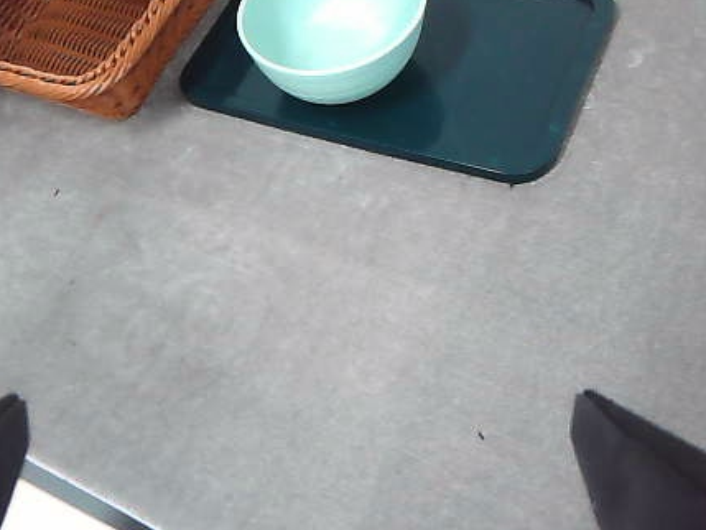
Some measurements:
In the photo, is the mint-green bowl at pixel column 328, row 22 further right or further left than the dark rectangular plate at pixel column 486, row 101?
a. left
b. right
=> a.
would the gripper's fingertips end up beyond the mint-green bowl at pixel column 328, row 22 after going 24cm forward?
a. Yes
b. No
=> b.
